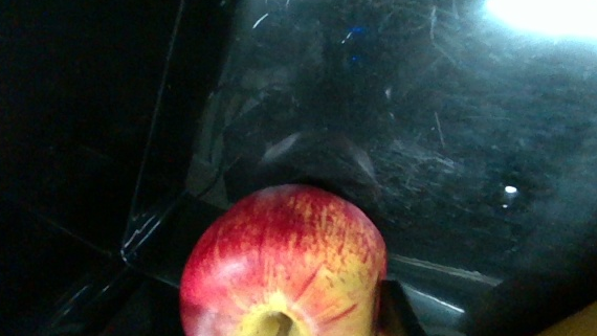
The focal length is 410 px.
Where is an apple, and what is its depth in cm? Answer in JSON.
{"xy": [282, 276], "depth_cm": 11.7}
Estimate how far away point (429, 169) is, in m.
0.164
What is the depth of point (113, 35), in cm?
12.9
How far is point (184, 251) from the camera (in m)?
0.199
